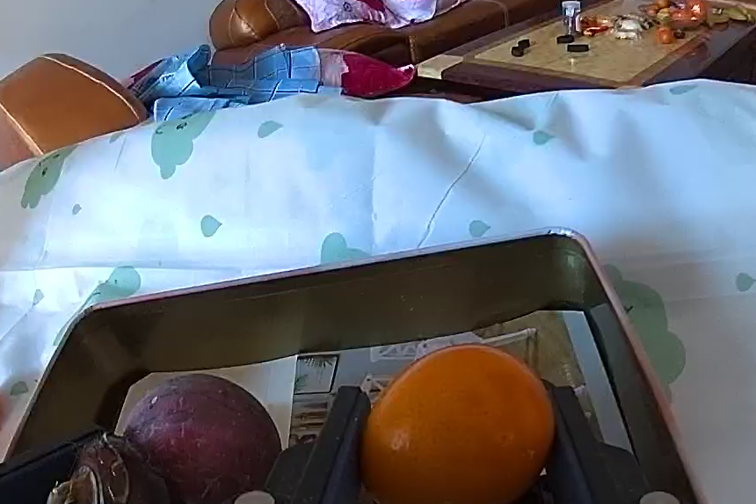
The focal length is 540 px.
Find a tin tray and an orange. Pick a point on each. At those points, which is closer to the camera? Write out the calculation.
Tin tray: at (358, 286), depth ≈ 18.9 cm
Orange: at (456, 431), depth ≈ 9.6 cm
Depths: 9.6 < 18.9
Closer to the camera: orange
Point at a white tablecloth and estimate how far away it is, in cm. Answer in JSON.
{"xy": [410, 176], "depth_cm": 23.8}
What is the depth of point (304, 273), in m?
0.183
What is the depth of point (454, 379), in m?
0.101
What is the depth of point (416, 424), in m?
0.098
